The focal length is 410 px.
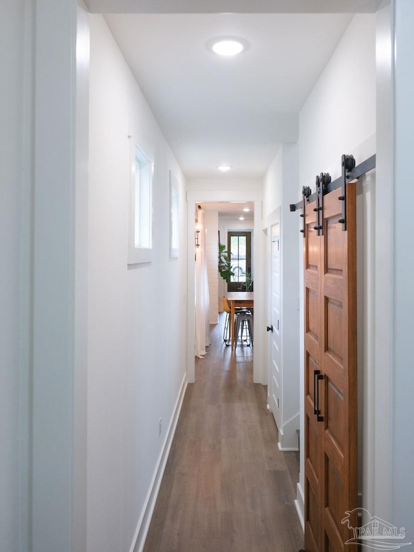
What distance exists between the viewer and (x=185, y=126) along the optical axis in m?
3.04

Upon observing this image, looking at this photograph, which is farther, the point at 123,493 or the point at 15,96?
the point at 123,493

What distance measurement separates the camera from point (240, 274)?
11586 mm

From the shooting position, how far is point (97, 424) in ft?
4.90

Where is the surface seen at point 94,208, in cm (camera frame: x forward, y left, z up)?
(143, 40, 24)

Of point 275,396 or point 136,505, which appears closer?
point 136,505

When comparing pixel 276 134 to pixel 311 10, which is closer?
pixel 311 10

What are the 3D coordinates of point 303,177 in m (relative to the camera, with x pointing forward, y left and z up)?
(2.53, -0.59, 0.61)

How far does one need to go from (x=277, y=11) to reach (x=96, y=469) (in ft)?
5.18

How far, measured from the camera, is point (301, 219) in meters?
3.31

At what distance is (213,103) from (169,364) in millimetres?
2162

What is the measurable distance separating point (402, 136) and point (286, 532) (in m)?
2.32

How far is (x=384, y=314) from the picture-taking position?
100 cm

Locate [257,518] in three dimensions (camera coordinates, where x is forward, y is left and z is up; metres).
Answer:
(2.52, -0.31, -1.49)

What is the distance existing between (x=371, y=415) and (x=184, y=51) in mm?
1712

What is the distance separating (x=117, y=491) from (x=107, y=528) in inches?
6.6

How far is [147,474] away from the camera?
2.48 metres

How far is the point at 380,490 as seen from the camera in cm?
102

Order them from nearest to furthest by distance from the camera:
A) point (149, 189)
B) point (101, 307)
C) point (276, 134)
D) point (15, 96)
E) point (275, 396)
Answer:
point (15, 96)
point (101, 307)
point (149, 189)
point (276, 134)
point (275, 396)

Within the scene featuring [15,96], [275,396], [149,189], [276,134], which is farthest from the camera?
[275,396]

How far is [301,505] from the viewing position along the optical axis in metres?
2.57

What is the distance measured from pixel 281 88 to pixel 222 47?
60cm

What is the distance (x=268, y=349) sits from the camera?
485 centimetres
